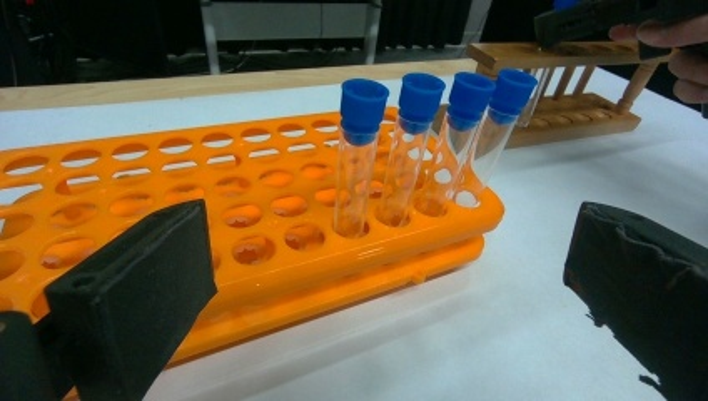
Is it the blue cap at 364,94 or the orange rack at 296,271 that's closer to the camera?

The blue cap.

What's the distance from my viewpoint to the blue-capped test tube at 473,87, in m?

Approximately 0.138 m.

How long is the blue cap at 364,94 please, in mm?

Approximately 22 mm.

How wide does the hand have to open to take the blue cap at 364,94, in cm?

Approximately 1.4 cm.

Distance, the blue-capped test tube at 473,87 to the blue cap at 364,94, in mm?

Approximately 44 mm.

